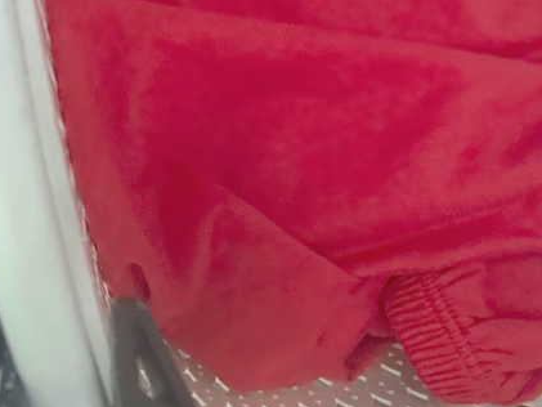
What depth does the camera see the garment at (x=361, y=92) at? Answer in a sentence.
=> Looking through the camera, the garment at (x=361, y=92) is about 22.0 cm away.
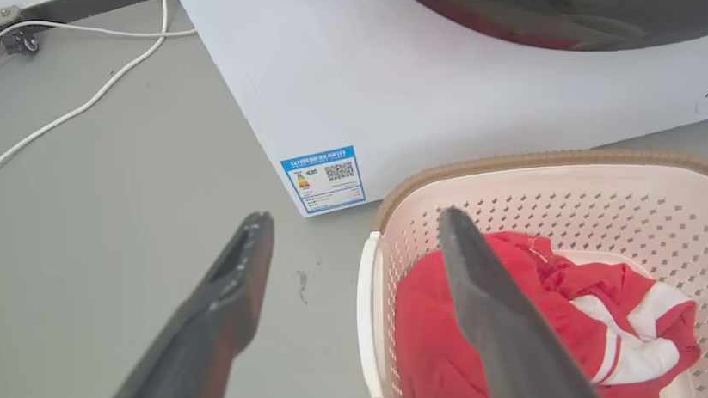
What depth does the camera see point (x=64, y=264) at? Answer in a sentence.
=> Looking through the camera, point (x=64, y=264) is about 59.2 cm away.
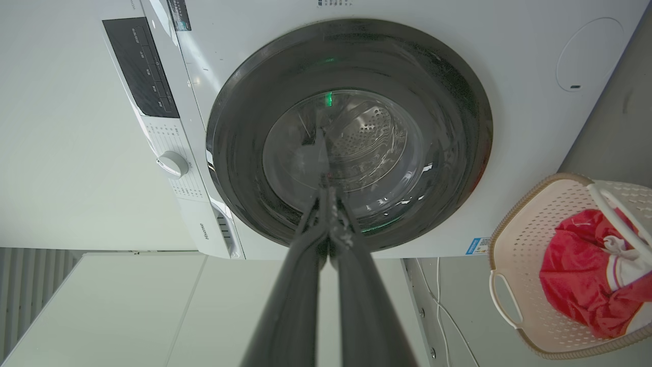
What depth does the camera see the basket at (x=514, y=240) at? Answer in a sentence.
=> Looking through the camera, the basket at (x=514, y=240) is about 55.4 cm away.
